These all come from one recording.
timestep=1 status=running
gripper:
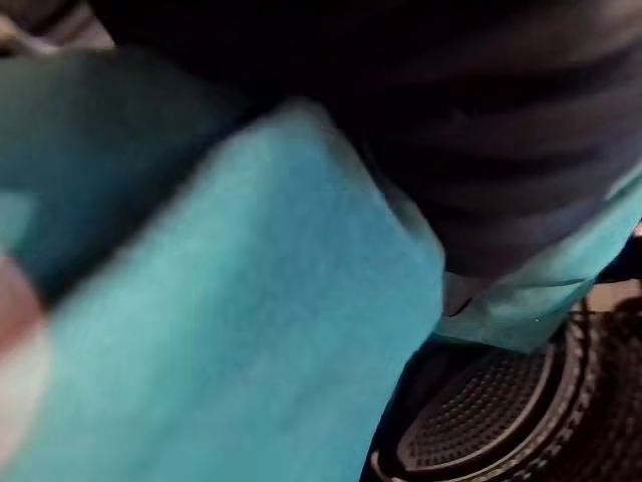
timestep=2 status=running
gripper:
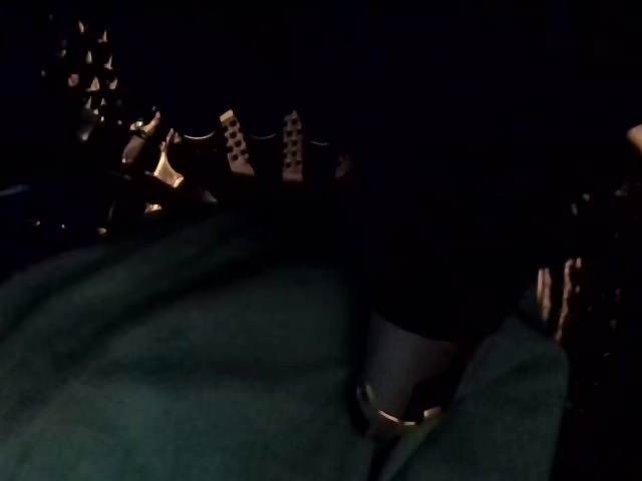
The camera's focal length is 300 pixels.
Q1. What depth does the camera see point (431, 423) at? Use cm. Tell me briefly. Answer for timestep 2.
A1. That's 9.6 cm.

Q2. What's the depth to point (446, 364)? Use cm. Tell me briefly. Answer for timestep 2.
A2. 8.7 cm.

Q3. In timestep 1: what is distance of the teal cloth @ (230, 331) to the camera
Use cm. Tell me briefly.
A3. Close to 6.0 cm.

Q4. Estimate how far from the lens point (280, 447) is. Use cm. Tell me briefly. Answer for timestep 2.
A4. It's 7.9 cm away.

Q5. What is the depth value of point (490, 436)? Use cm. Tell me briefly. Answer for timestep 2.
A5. 9.2 cm from the camera.

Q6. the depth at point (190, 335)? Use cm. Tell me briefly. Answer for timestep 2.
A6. Its depth is about 8.3 cm.

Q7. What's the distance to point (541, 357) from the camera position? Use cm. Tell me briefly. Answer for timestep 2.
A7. 10.4 cm, roughly.

